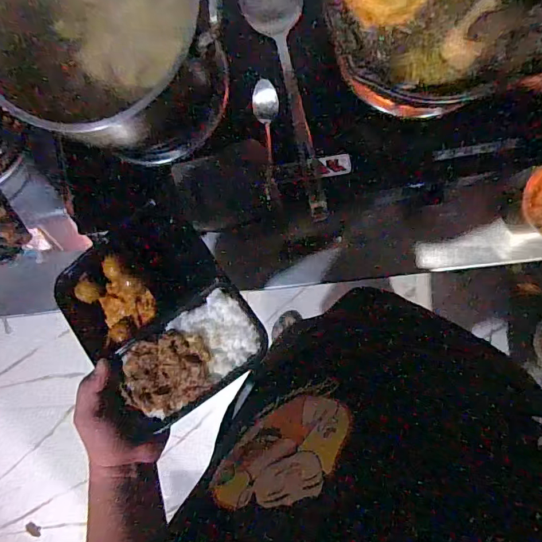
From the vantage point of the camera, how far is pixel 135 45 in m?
0.59

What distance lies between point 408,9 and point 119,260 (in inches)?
19.01

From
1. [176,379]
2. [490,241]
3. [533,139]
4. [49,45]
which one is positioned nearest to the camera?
[176,379]

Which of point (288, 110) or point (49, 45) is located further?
point (288, 110)

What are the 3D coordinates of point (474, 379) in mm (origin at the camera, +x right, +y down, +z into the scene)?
(266, 144, 542)

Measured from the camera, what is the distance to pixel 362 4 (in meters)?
0.58

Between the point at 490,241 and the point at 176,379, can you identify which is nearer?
the point at 176,379

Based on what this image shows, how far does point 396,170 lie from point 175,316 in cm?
42.4

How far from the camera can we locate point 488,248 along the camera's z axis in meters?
0.70

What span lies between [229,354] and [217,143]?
0.35 meters

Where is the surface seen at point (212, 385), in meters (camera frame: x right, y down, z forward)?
(-0.063, 0.123, 0.442)

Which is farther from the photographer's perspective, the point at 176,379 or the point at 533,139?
the point at 533,139

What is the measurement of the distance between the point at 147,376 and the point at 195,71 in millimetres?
431

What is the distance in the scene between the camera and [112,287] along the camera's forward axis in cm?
49.3

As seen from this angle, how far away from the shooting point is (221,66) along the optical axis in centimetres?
63.6

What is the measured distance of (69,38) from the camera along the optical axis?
0.56 metres

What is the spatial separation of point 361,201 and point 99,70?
0.41 m

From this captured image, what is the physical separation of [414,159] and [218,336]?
434mm

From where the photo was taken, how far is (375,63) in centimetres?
58.7

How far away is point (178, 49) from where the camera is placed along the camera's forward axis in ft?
2.00

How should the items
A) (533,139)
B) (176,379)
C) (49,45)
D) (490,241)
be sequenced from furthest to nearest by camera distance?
(490,241) > (533,139) > (49,45) > (176,379)

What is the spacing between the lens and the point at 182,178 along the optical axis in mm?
655

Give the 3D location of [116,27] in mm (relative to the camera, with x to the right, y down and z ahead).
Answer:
(-198, -309, 578)
